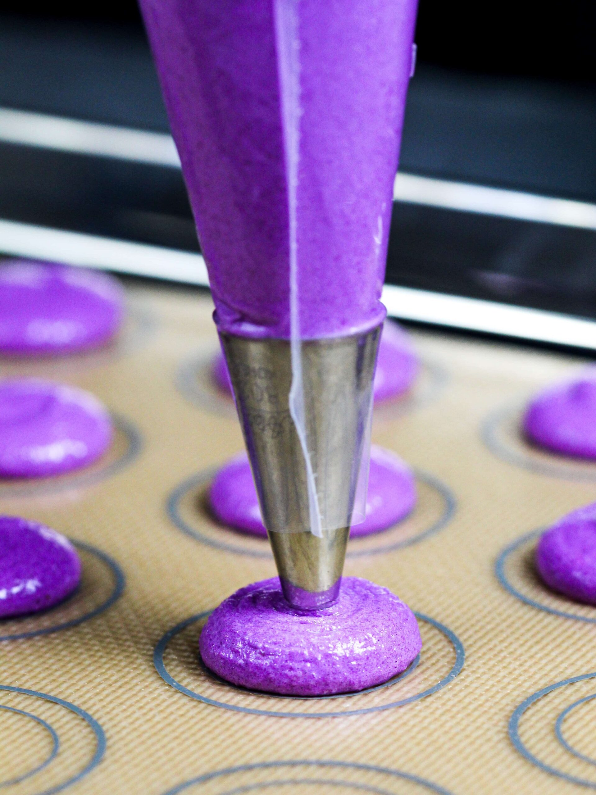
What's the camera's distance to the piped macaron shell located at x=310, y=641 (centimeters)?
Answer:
Approximately 33.6 cm.
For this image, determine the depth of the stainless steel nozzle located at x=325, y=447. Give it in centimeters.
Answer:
Estimated at 32.5 cm.
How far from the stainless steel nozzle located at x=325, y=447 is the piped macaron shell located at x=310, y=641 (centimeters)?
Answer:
Roughly 3.6 cm.
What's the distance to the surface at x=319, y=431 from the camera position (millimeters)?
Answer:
The surface at x=319, y=431 sits about 324 mm away.
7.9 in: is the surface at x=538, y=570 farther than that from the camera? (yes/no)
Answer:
Yes
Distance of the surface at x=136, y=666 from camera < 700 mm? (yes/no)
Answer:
Yes
